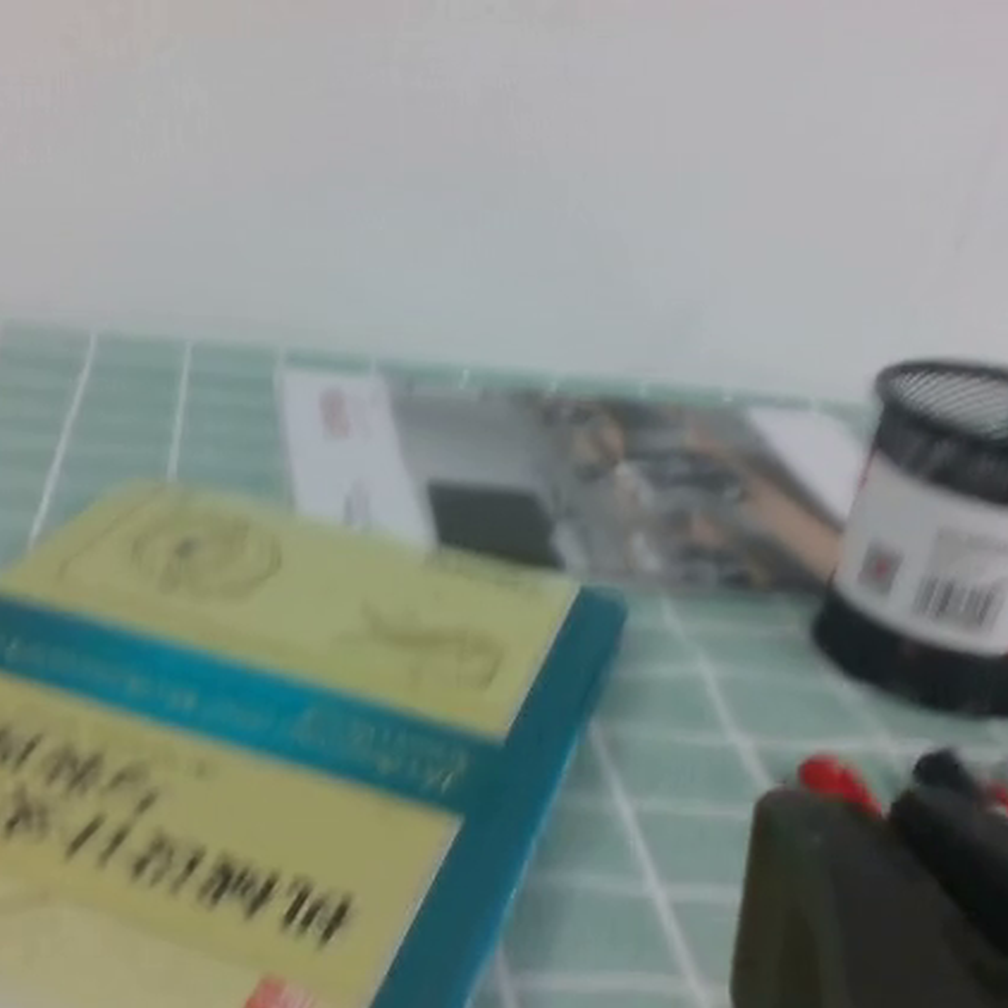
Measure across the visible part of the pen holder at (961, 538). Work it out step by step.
Real span ≈ 12.2 cm
Opposite edges: (948, 709), (960, 361)
Apparent span = √((960 − 948)² + (709 − 361)²) = 348 px
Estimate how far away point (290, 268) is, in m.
0.74
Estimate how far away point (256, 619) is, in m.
0.43
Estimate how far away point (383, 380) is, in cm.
72.2
